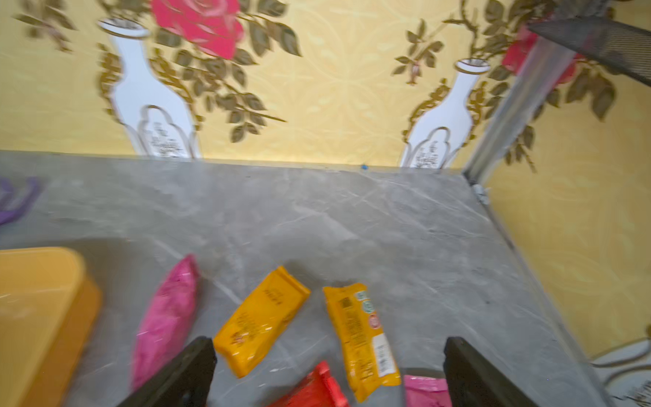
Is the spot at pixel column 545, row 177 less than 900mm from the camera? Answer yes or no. Yes
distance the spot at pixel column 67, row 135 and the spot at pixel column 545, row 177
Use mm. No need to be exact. 858mm
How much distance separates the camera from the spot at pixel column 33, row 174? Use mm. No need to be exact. 405mm
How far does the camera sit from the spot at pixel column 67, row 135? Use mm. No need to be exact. 463mm
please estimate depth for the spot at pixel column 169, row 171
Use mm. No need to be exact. 450mm
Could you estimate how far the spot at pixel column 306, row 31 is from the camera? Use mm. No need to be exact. 390mm
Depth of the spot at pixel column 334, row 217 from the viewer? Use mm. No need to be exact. 431mm
